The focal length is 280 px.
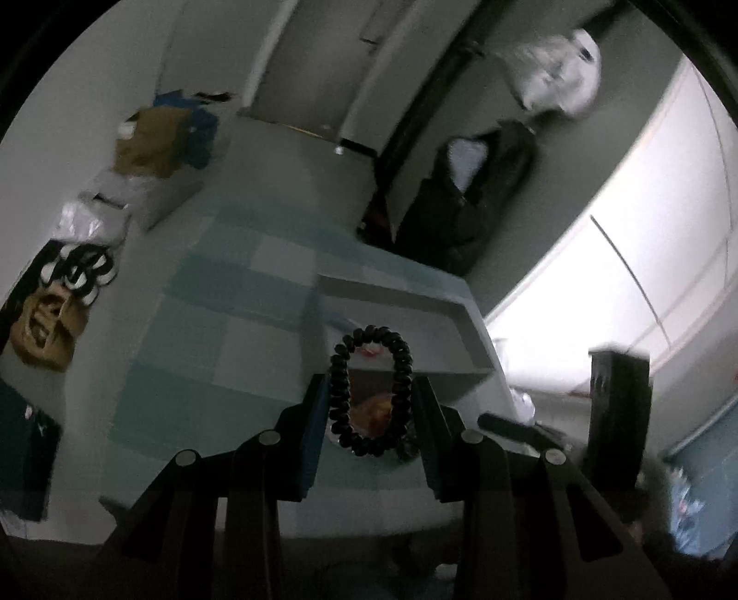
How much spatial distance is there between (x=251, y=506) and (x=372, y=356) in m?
0.23

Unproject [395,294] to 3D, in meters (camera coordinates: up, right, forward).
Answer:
(0.020, 0.027, 0.289)

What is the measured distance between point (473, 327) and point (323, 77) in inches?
94.26

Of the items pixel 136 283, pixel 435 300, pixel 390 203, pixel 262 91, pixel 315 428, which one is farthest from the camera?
pixel 262 91

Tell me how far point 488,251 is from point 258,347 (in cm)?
57.5

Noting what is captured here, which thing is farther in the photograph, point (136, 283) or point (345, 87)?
point (345, 87)

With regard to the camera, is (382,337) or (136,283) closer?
(382,337)

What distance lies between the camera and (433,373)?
22.7 cm

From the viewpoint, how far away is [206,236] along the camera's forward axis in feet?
0.95

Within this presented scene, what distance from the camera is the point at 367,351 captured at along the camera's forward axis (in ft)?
0.91

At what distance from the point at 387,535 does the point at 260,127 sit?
2441mm

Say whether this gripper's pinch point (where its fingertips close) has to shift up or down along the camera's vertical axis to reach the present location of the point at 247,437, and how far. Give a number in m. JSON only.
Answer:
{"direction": "down", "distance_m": 0.056}

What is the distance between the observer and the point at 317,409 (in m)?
0.09

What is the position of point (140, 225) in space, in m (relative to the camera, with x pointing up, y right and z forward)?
(0.315, -0.798, 0.723)

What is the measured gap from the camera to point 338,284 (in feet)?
0.85

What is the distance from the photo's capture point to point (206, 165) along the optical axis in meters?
1.11

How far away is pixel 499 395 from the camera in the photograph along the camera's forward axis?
342 millimetres

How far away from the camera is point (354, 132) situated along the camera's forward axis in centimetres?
206.4

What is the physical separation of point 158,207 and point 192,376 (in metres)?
0.92

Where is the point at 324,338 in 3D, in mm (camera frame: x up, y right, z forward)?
(-17, -32, 206)

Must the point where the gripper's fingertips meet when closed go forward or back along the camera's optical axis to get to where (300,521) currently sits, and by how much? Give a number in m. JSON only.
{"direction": "forward", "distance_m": 0.028}

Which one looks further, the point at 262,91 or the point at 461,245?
the point at 262,91

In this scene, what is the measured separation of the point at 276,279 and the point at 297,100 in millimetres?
2329

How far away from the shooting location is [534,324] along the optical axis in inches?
24.12

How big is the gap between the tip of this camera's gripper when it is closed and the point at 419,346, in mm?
210

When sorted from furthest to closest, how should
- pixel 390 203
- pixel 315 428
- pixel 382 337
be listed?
pixel 390 203, pixel 382 337, pixel 315 428

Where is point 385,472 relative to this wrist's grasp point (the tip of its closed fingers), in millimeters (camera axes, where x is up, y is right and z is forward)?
(-98, 14, 83)
